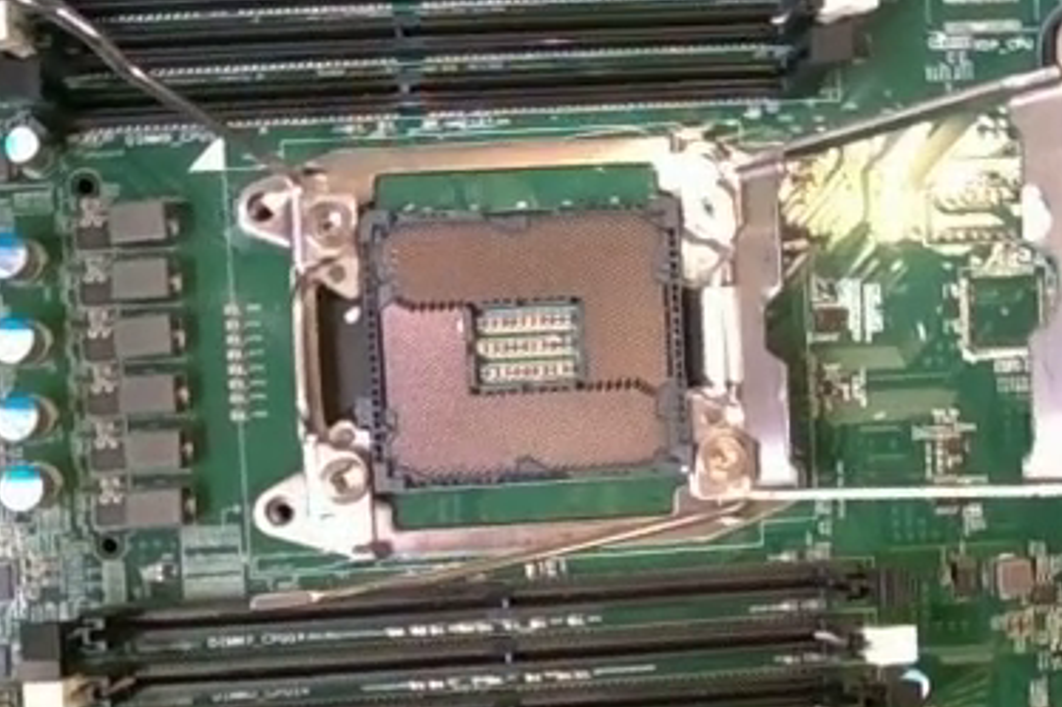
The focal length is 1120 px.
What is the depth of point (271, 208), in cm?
21.0
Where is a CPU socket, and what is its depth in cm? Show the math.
Position in the image: (526, 344)
Endpoints: (296, 357), (761, 331)
Size in pixels = sqrt((761 - 296)^2 + (357 - 331)^2) = 466 px
Actual size ≈ 8.5 cm
Distance = focal length * actual size / size in pixels = 1120 * 8.5 / 466 = 20.4 cm
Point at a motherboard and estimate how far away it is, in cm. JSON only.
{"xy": [376, 503], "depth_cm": 20.9}
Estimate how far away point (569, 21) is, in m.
0.206
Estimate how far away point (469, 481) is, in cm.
20.9
